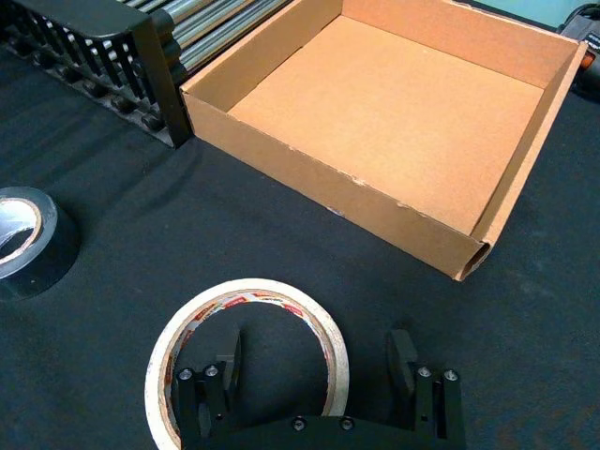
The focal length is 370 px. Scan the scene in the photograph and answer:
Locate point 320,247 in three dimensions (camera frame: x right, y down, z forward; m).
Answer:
(0.010, 0.009, 0.213)

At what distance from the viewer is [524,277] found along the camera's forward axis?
20.2cm

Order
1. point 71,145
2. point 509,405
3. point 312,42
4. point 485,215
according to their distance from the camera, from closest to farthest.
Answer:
1. point 509,405
2. point 485,215
3. point 71,145
4. point 312,42

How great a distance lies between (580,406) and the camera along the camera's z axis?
168mm

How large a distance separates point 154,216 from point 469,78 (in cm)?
26.1

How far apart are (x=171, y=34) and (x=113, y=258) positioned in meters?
0.132

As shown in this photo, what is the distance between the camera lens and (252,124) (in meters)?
0.266

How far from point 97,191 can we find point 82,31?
0.313 feet

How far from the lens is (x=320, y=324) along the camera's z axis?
0.183 meters

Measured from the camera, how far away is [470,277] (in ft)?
0.665

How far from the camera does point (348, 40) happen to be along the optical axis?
321 millimetres

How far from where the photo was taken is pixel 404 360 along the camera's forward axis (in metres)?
0.160

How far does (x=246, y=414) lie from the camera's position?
168mm

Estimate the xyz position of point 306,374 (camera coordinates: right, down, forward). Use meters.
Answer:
(0.002, 0.069, 0.177)

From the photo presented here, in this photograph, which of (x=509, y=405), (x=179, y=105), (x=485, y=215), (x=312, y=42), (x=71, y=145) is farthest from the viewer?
(x=312, y=42)

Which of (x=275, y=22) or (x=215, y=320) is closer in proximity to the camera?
(x=215, y=320)

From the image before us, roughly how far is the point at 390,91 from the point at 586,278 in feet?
0.594

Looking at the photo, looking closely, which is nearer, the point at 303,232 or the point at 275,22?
the point at 303,232

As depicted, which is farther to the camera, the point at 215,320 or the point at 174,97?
the point at 174,97

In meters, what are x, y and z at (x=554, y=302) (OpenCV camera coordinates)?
(0.134, 0.038, 0.194)

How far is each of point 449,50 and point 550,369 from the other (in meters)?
0.257

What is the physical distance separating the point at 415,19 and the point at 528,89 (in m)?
0.108

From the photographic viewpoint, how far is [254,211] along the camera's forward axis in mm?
227
